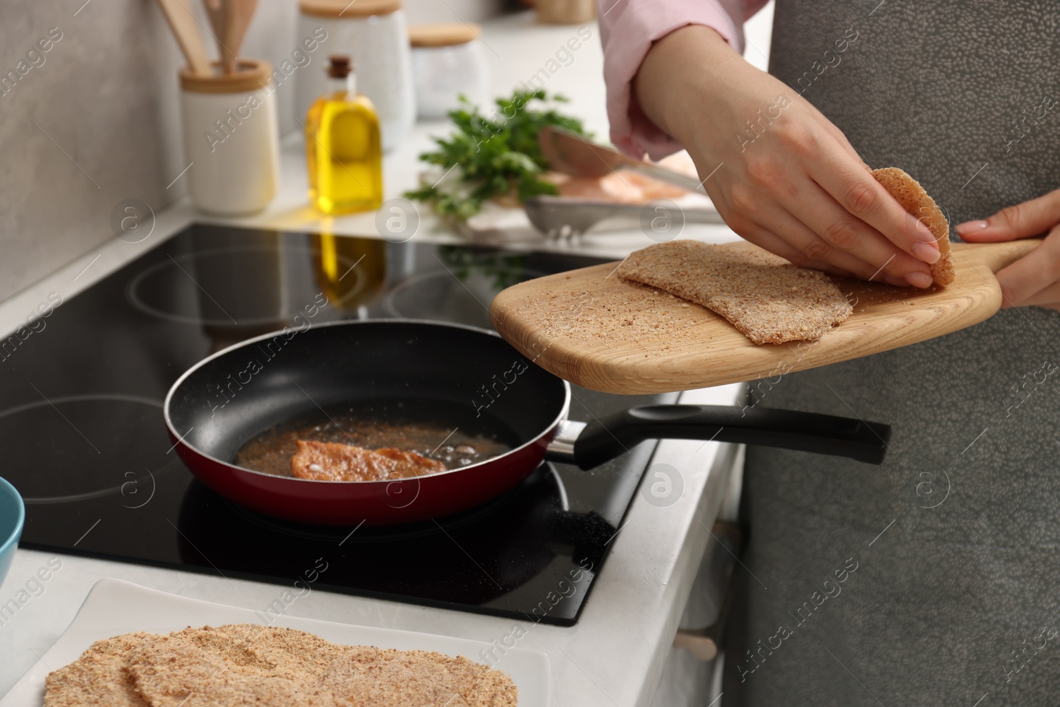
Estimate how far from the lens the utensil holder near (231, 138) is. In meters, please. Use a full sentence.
Looking through the camera, the utensil holder near (231, 138) is about 1.241 meters away.

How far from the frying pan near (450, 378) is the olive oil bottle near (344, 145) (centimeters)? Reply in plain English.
Straight-line distance, the olive oil bottle near (344, 145) to the frying pan near (450, 378): 35.2 centimeters.

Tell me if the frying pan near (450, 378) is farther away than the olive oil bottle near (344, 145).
No.

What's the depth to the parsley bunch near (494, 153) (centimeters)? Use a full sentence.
The parsley bunch near (494, 153) has a depth from the camera of 130.1 centimeters.

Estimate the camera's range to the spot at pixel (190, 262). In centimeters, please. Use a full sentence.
Seen from the camera, the spot at pixel (190, 262) lies at a depth of 119.7 centimeters.

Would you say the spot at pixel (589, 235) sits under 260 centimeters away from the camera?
Yes.

